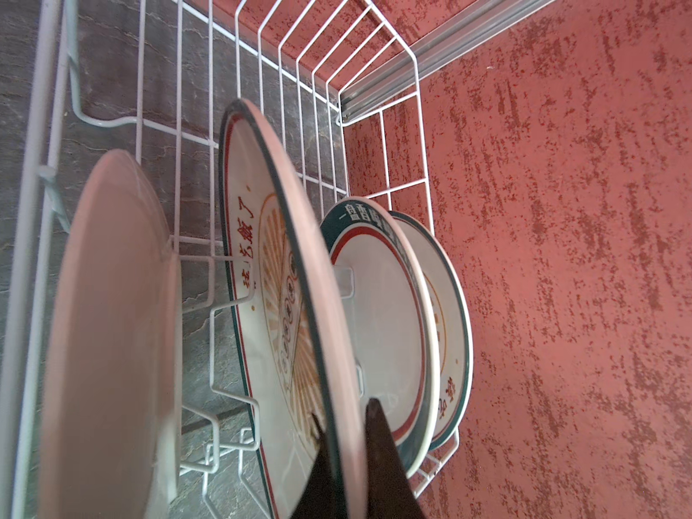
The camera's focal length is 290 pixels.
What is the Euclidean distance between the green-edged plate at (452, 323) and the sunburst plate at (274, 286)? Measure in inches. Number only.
5.0

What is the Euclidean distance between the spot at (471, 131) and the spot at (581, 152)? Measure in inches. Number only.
5.0

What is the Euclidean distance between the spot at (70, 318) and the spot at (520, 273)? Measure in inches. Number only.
15.3

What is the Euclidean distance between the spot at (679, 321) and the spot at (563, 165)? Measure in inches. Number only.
6.8

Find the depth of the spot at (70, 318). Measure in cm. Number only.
6.4

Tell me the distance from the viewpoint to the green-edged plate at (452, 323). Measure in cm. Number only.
20.8

